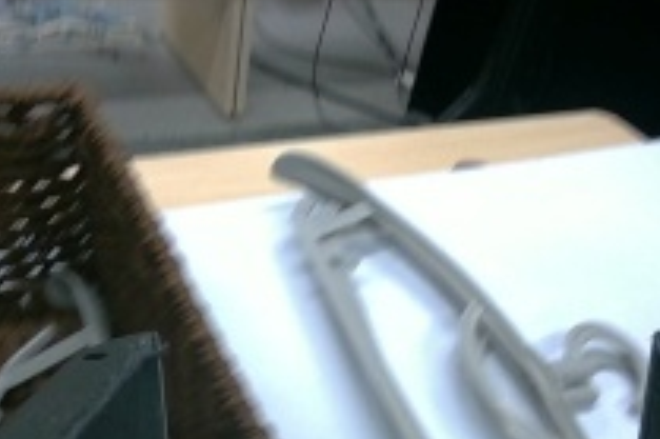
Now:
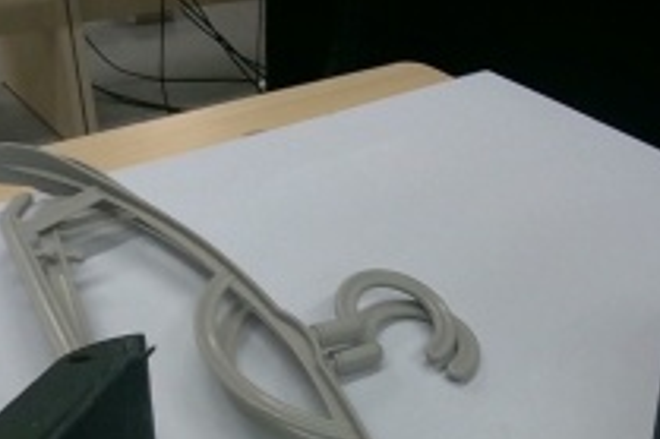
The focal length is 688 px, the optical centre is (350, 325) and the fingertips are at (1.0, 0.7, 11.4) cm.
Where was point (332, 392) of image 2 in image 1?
[568, 423]
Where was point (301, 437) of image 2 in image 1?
out of view
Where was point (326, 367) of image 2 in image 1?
[565, 401]
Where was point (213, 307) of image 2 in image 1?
[471, 332]
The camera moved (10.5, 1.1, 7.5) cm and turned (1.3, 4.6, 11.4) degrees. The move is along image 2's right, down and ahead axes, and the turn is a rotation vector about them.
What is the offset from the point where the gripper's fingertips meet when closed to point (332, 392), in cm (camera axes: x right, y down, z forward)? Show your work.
Same point in image 1: (568, 423)
Lens distortion: small
Without the rotation = (568, 423) rotated by (-1.3, -4.6, -11.4) degrees = (526, 398)
Parallax in x = 526 - 332 = 194 px
Pixels from centre = 526 - 350 = 176 px
Depth = (focal length · move right - pixels from centre · move ahead) / parallax = (688 · 10.5 - 176 · 7.5) / 194 = (7224 - 1320) / 194 = 5904 / 194 = 30.4 cm
Right of the camera = (x - centre x) · depth / focal length = (332 - 350) · 30.4 / 688 = -0.8 cm
Down from the camera = (y - centre y) · depth / focal length = (392 - 325) · 30.4 / 688 = 3.0 cm
From the fingertips = (right, down, depth) - fingertips = (-0.8, 3.0, 30.4) - (1.0, 0.7, 11.4) = (-1.8, 2.3, 19.0) cm
Would the fingertips close on that exact spot? no
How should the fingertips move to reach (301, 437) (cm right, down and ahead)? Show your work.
Same point in image 1: out of view, so can't triangulate
Estimated depth ≈ 29.3 cm
Right of the camera = (x - centre x) · depth / focal length = (301 - 350) · 29.3 / 688 = -2.1 cm
Down from the camera = (y - centre y) · depth / focal length = (437 - 325) · 29.3 / 688 = 4.8 cm
From the fingertips = (right, down, depth) - fingertips = (-2.1, 4.8, 29.3) - (1.0, 0.7, 11.4) = (-3.1, 4.1, 17.9) cm
Would the fingertips close on that exact spot? no
